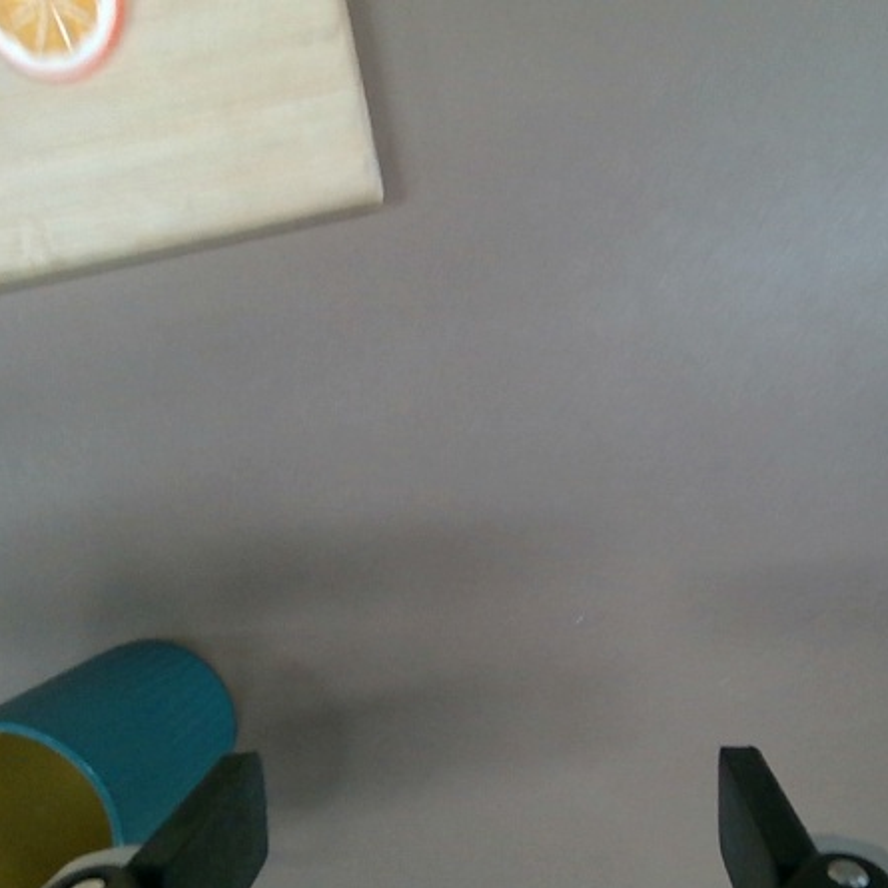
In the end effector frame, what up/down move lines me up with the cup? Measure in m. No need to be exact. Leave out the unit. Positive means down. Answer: 0.05
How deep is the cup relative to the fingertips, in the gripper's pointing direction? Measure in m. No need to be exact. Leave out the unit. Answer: 0.08
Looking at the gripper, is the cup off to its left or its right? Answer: left
